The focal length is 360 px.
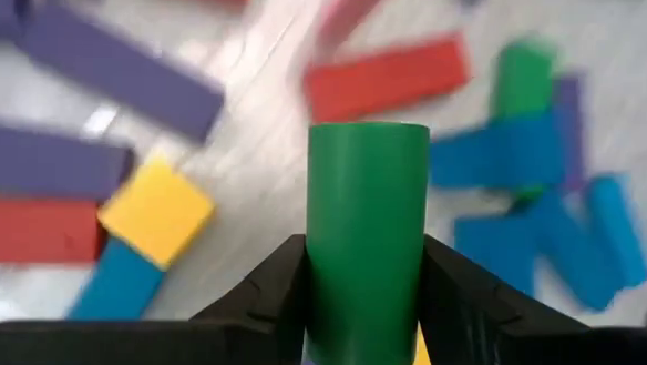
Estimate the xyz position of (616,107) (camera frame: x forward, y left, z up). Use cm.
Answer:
(26.1, -21.0, 5.4)

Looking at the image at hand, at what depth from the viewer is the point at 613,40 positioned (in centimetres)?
26.2

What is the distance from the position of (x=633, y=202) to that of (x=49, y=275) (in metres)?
0.36

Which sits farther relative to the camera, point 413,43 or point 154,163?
point 413,43

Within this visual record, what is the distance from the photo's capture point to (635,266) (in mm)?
237

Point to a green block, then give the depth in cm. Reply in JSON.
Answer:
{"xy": [368, 232], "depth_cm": 7.8}

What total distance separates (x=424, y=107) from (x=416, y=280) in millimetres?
142

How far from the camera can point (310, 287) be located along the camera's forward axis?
0.09 meters

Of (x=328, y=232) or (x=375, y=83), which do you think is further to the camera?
(x=375, y=83)

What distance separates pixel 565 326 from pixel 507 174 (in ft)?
0.36

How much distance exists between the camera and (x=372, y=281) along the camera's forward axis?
7.9 centimetres

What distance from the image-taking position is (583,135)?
228mm

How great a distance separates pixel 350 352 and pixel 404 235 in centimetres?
2.9

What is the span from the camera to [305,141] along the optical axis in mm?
180

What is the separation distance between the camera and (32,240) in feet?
0.41

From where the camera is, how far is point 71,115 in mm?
146

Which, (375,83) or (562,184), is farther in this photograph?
(562,184)

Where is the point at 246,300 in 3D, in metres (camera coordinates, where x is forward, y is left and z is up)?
(0.067, 0.015, -0.022)
